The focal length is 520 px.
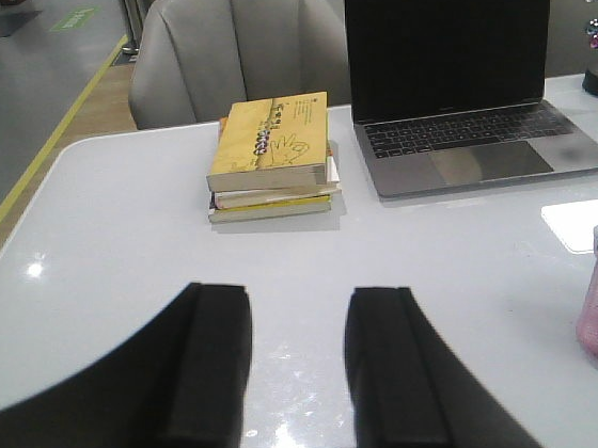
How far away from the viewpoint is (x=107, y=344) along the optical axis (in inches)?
20.29

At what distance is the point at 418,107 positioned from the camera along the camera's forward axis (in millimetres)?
810

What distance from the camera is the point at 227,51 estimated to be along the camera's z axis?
3.647 feet

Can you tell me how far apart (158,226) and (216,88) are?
546 millimetres

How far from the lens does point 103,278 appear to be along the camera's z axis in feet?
1.944

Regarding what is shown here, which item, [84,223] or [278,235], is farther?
[84,223]

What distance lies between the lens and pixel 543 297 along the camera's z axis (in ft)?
1.653

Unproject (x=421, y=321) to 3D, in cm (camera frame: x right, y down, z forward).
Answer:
(2.3, 1.9, 10.2)

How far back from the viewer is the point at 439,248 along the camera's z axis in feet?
1.886

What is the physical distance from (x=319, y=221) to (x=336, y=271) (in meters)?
0.093

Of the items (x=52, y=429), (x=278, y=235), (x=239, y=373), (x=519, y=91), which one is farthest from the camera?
(x=519, y=91)

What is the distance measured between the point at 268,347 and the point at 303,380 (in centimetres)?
5.0

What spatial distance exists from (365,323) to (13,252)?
2.161ft

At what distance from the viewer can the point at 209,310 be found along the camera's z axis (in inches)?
4.09

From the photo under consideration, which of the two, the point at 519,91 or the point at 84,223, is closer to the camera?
the point at 84,223

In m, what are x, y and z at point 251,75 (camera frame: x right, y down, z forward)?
(-0.105, -0.330, 1.146)

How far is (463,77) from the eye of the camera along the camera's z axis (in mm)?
793

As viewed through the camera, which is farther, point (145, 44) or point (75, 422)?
point (145, 44)

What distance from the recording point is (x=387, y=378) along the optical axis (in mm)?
84

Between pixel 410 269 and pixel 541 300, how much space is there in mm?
126

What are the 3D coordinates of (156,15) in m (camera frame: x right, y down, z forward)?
(-0.290, -0.425, 1.054)

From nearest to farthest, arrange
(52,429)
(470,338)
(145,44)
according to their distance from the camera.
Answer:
(52,429)
(470,338)
(145,44)

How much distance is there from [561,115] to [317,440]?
60.6 cm
